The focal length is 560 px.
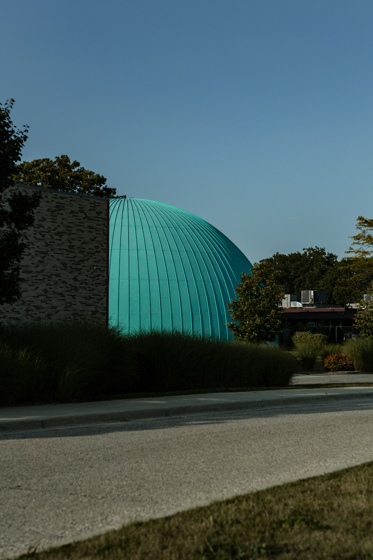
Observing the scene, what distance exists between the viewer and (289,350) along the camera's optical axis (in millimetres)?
35156

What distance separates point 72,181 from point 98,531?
1762 inches

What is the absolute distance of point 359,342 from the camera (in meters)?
30.6

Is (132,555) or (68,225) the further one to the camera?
(68,225)

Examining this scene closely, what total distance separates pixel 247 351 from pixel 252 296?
1274 centimetres

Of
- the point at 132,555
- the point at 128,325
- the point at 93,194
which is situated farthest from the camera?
the point at 93,194

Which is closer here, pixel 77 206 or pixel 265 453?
pixel 265 453

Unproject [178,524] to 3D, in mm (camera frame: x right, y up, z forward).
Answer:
(-65, -1972, 4562)

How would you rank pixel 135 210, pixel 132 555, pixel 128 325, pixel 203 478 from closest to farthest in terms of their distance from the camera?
pixel 132 555
pixel 203 478
pixel 128 325
pixel 135 210

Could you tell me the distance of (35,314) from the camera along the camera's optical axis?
2239cm

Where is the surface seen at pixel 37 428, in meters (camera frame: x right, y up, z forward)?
(-2.64, -2.64, 10.02)

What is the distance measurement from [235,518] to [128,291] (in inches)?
1107

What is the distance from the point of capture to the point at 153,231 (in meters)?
36.5

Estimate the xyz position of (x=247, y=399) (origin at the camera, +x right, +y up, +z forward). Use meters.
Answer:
(1.46, -2.87, 13.55)

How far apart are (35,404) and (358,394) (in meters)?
8.76

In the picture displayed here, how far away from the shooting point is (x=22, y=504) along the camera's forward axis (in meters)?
5.32

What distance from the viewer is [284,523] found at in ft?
14.7

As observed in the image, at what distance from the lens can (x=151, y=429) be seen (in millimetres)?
9859

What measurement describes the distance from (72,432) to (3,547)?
5420mm

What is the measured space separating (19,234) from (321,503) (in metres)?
11.7

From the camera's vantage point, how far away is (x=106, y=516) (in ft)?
16.1

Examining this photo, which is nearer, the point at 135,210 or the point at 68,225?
the point at 68,225

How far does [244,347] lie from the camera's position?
19.6 m
